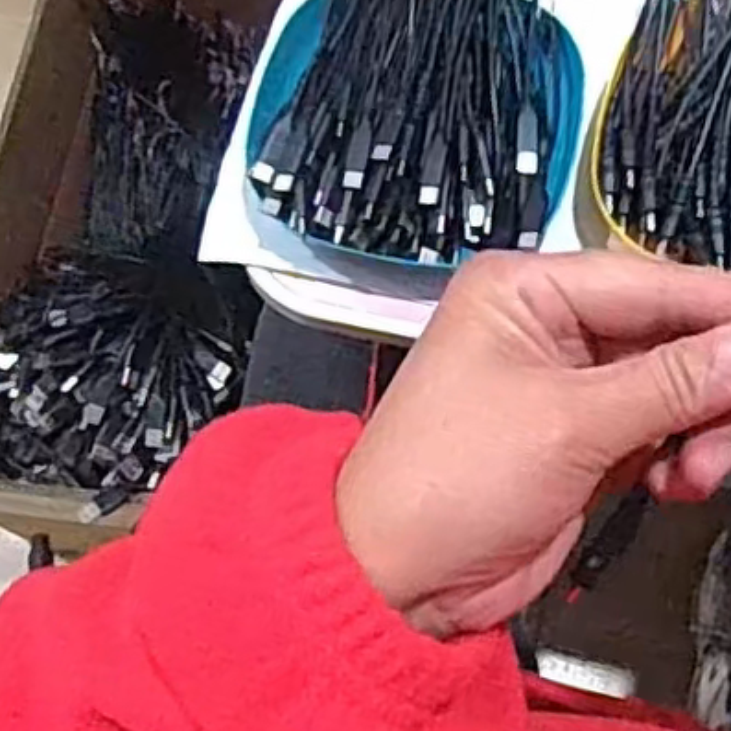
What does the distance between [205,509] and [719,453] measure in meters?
0.129

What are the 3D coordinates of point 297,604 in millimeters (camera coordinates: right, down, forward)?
(-15, 55, 247)

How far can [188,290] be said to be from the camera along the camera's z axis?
0.769 m

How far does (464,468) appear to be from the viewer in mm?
245

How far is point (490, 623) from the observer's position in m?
0.277

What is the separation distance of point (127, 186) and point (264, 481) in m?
0.762

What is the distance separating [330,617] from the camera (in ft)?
0.803

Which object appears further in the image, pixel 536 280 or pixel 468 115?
pixel 468 115

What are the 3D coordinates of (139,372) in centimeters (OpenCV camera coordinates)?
(-15.9, 0.5, 76.0)

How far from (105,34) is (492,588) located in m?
0.773

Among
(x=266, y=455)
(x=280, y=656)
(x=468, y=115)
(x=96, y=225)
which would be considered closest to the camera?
(x=280, y=656)

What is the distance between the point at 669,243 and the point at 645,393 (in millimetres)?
208

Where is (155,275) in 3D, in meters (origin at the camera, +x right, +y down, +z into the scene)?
(-0.150, -0.065, 0.772)

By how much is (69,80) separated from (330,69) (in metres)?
0.511

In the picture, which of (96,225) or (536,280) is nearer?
(536,280)

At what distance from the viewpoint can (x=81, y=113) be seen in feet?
3.074

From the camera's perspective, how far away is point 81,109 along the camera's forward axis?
0.933 metres

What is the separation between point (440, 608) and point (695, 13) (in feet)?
1.054

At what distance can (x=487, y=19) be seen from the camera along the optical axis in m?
0.466

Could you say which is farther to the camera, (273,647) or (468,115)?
(468,115)

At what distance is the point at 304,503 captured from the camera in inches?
10.24

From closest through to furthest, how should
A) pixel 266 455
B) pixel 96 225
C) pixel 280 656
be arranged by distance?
pixel 280 656, pixel 266 455, pixel 96 225

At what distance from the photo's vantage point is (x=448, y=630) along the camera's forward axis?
10.67 inches
